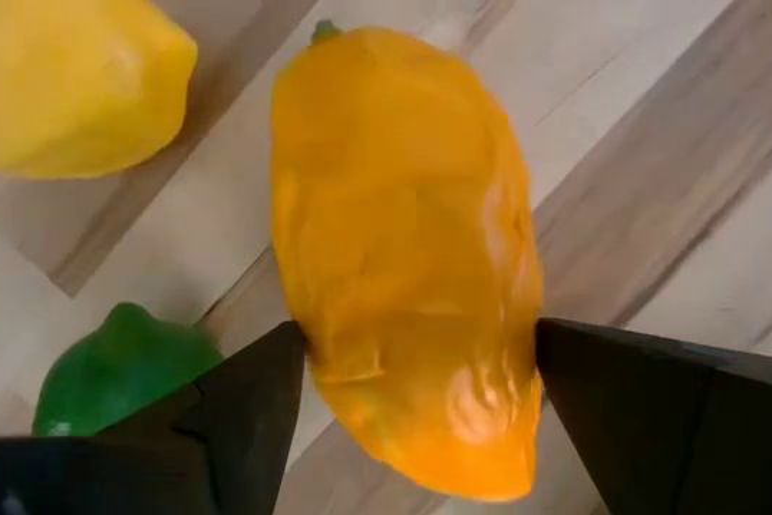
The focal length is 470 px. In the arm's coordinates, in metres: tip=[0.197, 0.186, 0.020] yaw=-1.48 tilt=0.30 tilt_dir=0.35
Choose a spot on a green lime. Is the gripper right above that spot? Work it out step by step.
Green lime: pixel (119, 375)
Spot straight below the gripper: (424, 338)
Error right in the picture ≈ -0.073 m
Error up in the picture ≈ -0.009 m
Picture right, in the arm's axes = (cos(yaw), sin(yaw)) = (cos(-1.48), sin(-1.48)) = (0.091, -0.996)
Picture up, in the arm's axes = (-sin(yaw), cos(yaw)) = (0.996, 0.091)
Move = error right · picture right + error up · picture up = -0.073 · (0.091, -0.996) + (-0.009) · (0.996, 0.091) = (-0.016, 0.072) m
Goal = tip + move = (0.197, 0.186) + (-0.016, 0.072) = (0.181, 0.258) m
Distance to move = √((-0.016)² + 0.072²) = 0.074 m
Lined up (within 0.02 m)? 0.074 ≥ 0.02, so no
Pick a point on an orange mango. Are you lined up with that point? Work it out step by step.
Orange mango: pixel (406, 250)
Spot straight below the gripper: (424, 338)
Error right in the picture ≈ -0.003 m
Error up in the picture ≈ 0.021 m
Picture right, in the arm's axes = (cos(yaw), sin(yaw)) = (cos(-1.48), sin(-1.48)) = (0.091, -0.996)
Picture up, in the arm's axes = (-sin(yaw), cos(yaw)) = (0.996, 0.091)
Move = error right · picture right + error up · picture up = -0.003 · (0.091, -0.996) + 0.021 · (0.996, 0.091) = (0.021, 0.005) m
Goal = tip + move = (0.197, 0.186) + (0.021, 0.005) = (0.218, 0.191) m
Distance to move = √(0.021² + 0.005²) = 0.022 m
Lined up (within 0.02 m)? 0.022 ≥ 0.02, so no
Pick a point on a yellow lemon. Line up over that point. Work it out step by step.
Yellow lemon: pixel (48, 86)
Spot straight below the gripper: (424, 338)
Error right in the picture ≈ -0.083 m
Error up in the picture ≈ 0.058 m
Picture right, in the arm's axes = (cos(yaw), sin(yaw)) = (cos(-1.48), sin(-1.48)) = (0.091, -0.996)
Picture up, in the arm's axes = (-sin(yaw), cos(yaw)) = (0.996, 0.091)
Move = error right · picture right + error up · picture up = -0.083 · (0.091, -0.996) + 0.058 · (0.996, 0.091) = (0.050, 0.088) m
Goal = tip + move = (0.197, 0.186) + (0.050, 0.088) = (0.247, 0.274) m
Distance to move = √(0.050² + 0.088²) = 0.101 m
Lined up already (within 0.02 m)? 0.101 ≥ 0.02, so no
